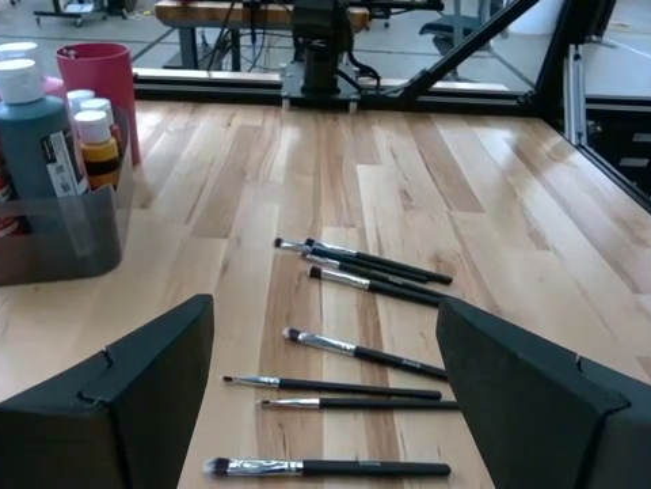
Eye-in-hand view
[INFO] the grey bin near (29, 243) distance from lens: 13 in
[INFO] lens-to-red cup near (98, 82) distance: 17 in
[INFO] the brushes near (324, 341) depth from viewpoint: 13 in
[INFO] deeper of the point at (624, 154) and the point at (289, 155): The point at (624, 154)
